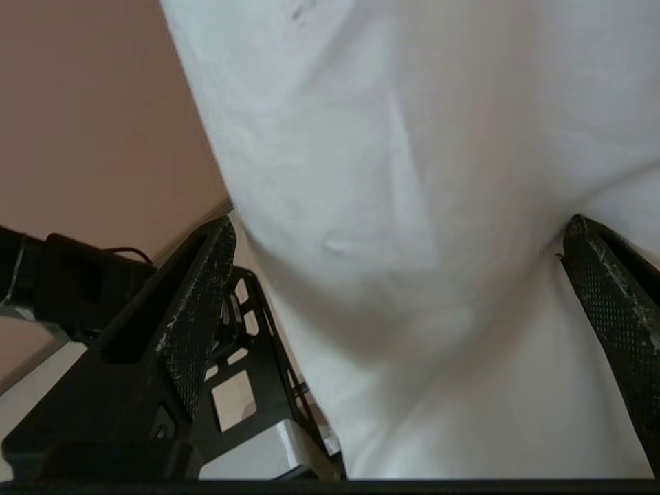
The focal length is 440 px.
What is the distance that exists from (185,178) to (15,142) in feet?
1.117

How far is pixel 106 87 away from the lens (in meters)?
0.912

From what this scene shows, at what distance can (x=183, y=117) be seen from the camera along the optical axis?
1.019 metres

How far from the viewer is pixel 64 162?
99.4 centimetres

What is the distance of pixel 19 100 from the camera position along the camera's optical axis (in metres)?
0.871

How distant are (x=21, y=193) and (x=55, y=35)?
36.8 cm

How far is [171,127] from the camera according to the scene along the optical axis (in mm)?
1025

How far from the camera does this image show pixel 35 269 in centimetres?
41.0

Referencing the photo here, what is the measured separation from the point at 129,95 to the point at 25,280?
648 millimetres

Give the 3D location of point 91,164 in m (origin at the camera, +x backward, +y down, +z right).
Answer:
(-1.019, -0.182, -0.523)

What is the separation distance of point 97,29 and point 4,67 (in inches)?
6.70

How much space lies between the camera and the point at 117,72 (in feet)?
2.938

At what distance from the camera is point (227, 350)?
0.559m

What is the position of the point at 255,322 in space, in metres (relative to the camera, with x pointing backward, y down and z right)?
(-0.560, 0.092, -0.092)

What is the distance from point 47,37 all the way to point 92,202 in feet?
1.270

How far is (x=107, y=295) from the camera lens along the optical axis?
44.5 cm

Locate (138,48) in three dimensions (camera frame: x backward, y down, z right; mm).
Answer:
(-877, -379, -363)

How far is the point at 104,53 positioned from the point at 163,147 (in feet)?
0.769
